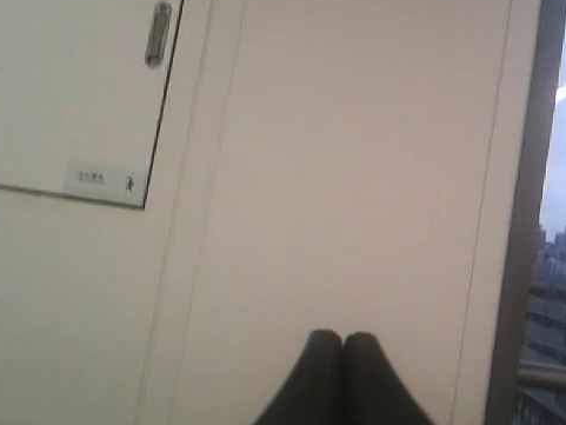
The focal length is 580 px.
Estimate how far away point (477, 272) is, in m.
1.12
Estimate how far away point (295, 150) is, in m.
1.14
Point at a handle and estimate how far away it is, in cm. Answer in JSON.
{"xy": [157, 34], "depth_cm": 116.4}
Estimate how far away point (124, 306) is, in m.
1.06
